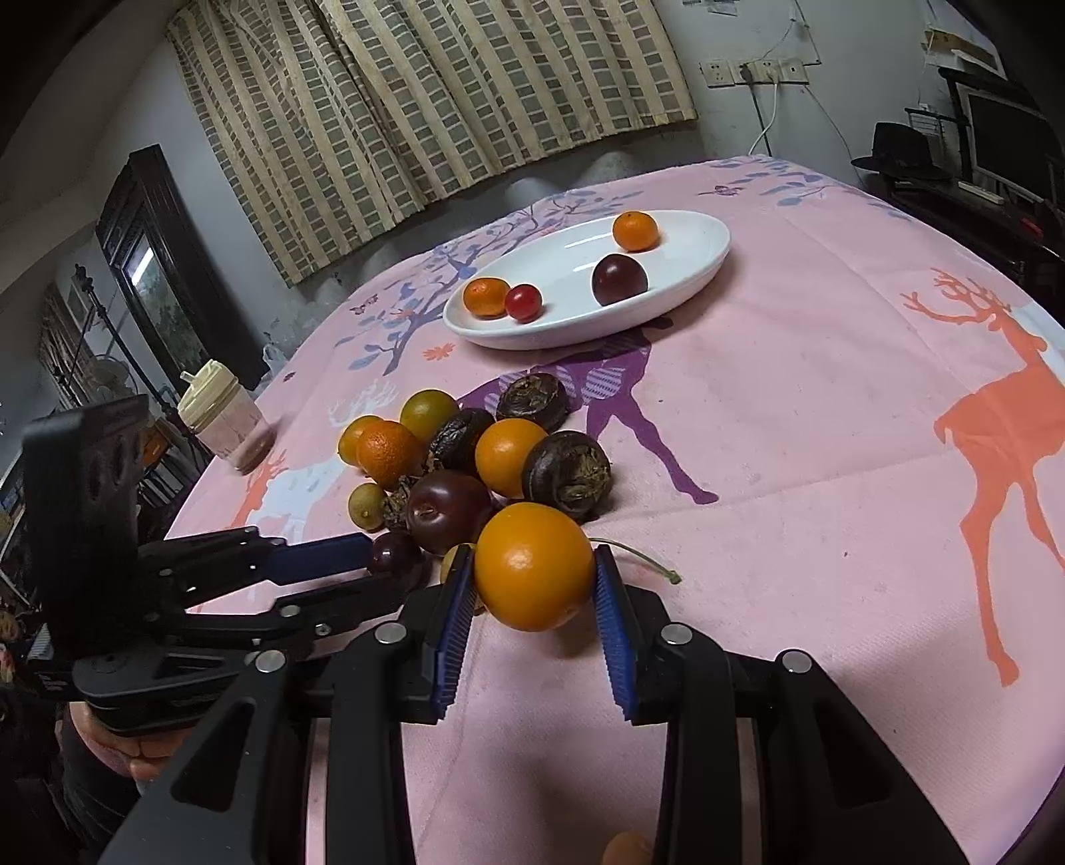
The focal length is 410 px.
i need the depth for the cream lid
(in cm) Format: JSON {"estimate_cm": 32.9}
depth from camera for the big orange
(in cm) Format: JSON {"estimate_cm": 10.3}
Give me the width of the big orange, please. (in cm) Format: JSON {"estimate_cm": 3.3}
